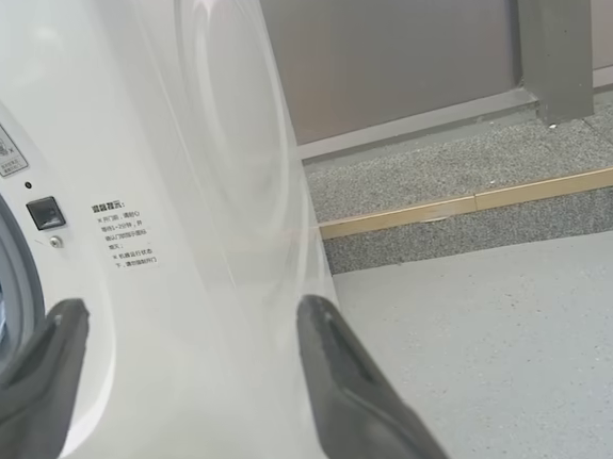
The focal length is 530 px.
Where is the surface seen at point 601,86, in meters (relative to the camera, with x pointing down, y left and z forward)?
(-0.291, -0.590, 1.206)

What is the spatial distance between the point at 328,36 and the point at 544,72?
0.428m

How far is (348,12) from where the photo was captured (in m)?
1.152

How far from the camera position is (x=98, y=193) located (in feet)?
1.012

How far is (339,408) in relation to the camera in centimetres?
8.7

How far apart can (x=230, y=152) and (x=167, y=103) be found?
11.7 cm

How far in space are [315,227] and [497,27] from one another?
27.09 inches

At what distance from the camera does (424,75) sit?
122.0cm

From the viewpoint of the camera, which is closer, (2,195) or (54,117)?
(54,117)

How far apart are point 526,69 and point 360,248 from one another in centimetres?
53.4

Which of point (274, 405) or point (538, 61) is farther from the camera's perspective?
point (538, 61)

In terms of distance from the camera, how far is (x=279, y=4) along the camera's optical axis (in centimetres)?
113.5

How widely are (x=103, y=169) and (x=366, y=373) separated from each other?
0.253m

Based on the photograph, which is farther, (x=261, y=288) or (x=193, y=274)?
(x=261, y=288)

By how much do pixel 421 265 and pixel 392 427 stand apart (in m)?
0.979

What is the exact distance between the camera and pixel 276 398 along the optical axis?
1.479 feet

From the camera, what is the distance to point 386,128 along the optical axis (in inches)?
49.50

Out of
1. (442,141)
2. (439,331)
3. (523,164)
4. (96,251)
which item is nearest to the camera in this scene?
(96,251)

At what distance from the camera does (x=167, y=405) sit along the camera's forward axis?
392 mm

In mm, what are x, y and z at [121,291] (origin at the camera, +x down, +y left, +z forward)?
(43, 126, 344)

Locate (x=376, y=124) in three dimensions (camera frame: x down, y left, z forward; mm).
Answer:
(-242, -153, 1271)

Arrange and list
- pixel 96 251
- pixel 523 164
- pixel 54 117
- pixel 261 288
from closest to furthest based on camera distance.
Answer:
pixel 54 117
pixel 96 251
pixel 261 288
pixel 523 164

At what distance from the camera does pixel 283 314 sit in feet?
1.704
